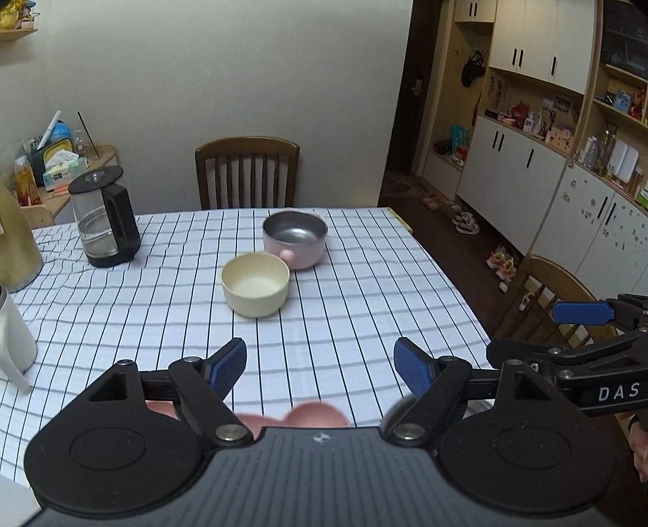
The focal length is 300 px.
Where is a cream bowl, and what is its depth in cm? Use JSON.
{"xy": [255, 279], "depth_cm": 52.3}
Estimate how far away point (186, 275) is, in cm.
52.4
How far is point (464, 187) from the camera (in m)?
2.42
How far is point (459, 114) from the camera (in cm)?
262.1
